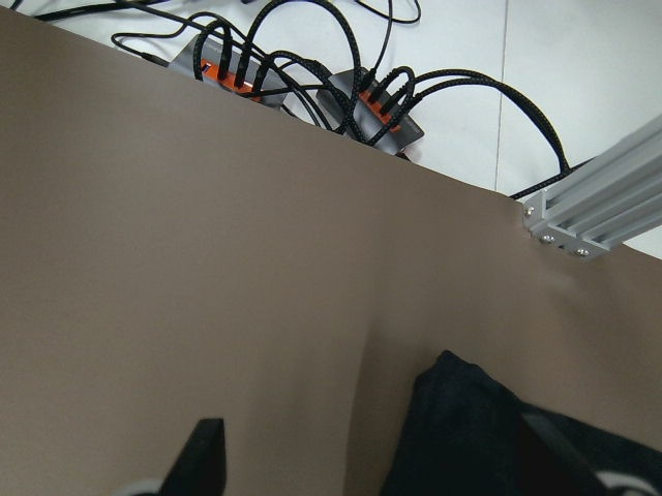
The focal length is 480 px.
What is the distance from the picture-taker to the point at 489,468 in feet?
0.973

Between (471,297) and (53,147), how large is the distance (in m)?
0.294

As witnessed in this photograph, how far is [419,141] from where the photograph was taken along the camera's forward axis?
0.500m

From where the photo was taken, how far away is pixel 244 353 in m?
0.280

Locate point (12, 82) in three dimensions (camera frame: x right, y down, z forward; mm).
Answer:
(-199, -105, 299)

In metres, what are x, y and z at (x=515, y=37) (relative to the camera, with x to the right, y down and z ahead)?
(0.245, -0.283, 0.639)

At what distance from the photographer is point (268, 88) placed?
0.404m

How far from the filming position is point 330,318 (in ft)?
1.010

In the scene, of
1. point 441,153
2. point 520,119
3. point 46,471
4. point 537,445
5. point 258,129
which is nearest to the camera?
point 537,445

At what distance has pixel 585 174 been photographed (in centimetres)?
35.4

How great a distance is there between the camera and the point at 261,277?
304 mm

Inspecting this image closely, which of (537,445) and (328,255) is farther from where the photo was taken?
(328,255)

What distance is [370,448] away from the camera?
0.279 metres

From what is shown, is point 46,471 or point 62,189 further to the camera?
point 62,189

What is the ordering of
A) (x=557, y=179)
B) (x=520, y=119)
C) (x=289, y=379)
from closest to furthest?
(x=289, y=379) → (x=557, y=179) → (x=520, y=119)

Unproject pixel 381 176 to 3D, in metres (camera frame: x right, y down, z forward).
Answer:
(0.038, -0.057, 0.369)

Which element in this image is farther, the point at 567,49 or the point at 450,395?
the point at 567,49

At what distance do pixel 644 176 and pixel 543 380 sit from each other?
0.154 meters

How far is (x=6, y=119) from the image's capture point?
0.289 meters

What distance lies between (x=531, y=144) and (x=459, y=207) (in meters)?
0.238

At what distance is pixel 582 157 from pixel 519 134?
8.6 cm

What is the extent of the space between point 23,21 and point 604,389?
0.480 metres

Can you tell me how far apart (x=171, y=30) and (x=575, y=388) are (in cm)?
44.6
